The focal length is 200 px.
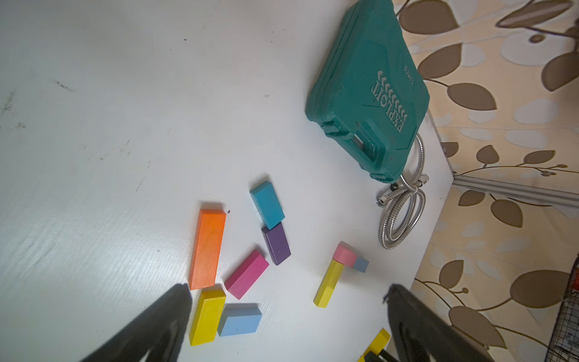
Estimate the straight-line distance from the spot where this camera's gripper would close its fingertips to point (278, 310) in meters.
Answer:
0.301

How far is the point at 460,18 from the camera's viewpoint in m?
0.355

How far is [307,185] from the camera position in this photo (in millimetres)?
331

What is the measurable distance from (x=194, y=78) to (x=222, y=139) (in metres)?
0.064

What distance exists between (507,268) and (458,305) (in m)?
0.180

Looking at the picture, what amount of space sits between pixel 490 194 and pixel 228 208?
91.6cm

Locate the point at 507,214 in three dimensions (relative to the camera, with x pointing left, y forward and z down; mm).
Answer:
(-725, 669, 105)

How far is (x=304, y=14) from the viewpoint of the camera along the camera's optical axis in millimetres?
270

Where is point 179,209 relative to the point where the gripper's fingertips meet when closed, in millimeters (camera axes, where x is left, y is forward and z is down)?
(124, 132, -20)

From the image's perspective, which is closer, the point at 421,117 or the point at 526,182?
the point at 421,117

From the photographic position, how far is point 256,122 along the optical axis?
0.852 feet

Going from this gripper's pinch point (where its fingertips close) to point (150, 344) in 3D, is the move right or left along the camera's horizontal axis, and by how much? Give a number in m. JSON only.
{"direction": "left", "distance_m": 0.048}

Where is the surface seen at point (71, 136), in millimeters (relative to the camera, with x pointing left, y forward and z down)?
(182, 168, -35)

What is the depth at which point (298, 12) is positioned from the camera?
26.5 centimetres

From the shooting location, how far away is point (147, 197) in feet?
0.680

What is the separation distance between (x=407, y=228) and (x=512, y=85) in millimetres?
357

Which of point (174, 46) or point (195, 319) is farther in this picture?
point (195, 319)

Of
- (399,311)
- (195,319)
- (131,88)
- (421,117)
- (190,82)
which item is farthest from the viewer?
(421,117)

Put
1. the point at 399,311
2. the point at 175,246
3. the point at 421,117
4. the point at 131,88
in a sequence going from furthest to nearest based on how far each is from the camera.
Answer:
the point at 421,117, the point at 175,246, the point at 131,88, the point at 399,311

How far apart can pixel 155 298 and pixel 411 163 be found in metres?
0.568

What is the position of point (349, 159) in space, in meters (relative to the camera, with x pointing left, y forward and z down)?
(-0.115, 0.382, -0.037)

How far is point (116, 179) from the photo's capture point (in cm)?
19.0

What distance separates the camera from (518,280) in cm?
59.8

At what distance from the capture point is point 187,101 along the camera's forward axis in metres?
0.211

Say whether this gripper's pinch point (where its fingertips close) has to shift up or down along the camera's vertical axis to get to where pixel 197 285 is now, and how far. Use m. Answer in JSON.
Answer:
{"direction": "down", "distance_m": 0.068}

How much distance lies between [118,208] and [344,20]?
36.3 centimetres
